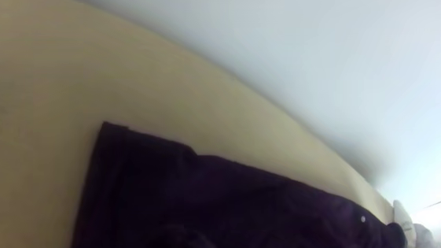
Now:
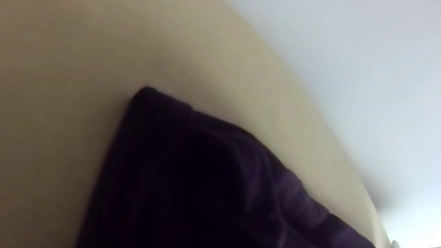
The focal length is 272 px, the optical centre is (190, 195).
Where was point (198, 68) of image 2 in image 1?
[143, 99]
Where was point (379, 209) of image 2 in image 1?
[370, 177]
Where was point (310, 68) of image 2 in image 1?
[258, 68]
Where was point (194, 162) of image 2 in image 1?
[138, 152]
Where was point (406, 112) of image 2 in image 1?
[357, 79]
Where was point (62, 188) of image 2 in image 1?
[71, 179]
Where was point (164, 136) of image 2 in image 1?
[121, 142]
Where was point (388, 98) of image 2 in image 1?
[335, 72]
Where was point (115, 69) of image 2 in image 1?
[90, 113]
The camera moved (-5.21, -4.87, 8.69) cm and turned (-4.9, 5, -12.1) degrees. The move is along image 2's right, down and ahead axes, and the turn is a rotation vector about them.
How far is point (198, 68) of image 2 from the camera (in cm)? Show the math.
Same point in image 1: (143, 99)
Lens distortion: too large to triangulate
Depth by eye ≈ 16.8 cm
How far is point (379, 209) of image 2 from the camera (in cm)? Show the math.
Same point in image 1: (370, 177)
Lens distortion: too large to triangulate
Depth by eye ≈ 70.8 cm
